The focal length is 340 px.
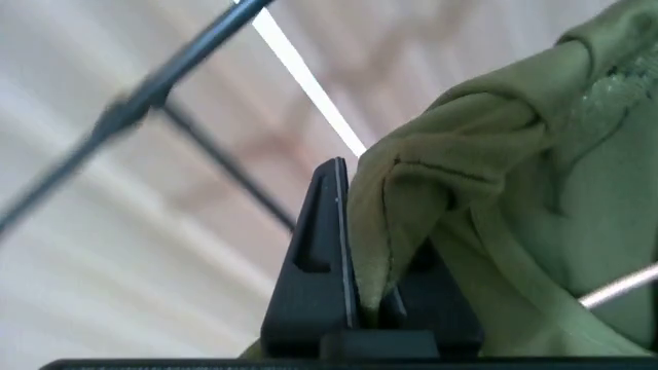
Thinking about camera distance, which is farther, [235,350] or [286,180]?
[235,350]

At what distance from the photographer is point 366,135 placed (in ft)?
2.29

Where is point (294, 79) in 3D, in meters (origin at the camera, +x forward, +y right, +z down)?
(0.607, -0.059, -0.189)

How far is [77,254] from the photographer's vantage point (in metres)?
0.78

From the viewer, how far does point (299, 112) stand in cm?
65.1

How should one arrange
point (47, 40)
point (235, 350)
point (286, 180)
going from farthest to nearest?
point (235, 350)
point (286, 180)
point (47, 40)

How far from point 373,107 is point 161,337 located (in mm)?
926

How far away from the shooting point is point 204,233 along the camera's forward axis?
30.84 inches

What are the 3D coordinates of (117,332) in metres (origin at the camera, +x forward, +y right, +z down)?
(0.973, -0.621, 0.444)

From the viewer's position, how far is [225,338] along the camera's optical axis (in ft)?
3.45

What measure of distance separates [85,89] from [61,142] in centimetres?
12.5

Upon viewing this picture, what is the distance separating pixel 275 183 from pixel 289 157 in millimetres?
66

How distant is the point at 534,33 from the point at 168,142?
2.539 ft

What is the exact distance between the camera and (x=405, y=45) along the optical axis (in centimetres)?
62.9

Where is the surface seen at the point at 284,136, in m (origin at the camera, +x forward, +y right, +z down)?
(0.696, -0.089, -0.099)

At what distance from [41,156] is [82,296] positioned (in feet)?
1.42

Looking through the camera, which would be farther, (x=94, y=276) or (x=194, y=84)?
(x=94, y=276)

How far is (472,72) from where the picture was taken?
2.325 feet

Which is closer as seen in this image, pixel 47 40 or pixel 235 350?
pixel 47 40

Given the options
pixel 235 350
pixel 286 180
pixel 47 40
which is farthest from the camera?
pixel 235 350

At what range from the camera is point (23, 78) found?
554 millimetres

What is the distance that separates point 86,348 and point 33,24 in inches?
36.88

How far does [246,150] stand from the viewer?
0.69 metres
